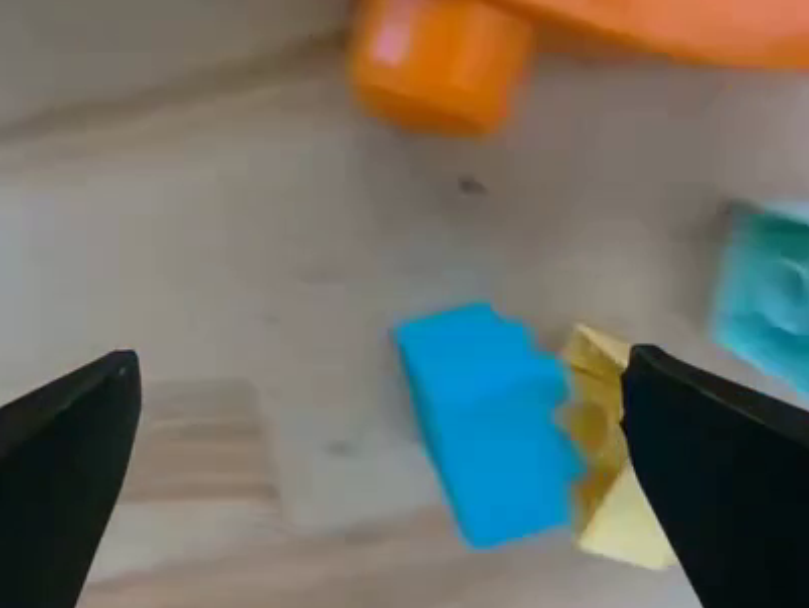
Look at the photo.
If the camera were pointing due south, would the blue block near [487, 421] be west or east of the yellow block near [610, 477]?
east
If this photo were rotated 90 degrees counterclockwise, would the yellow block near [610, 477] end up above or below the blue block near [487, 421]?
above
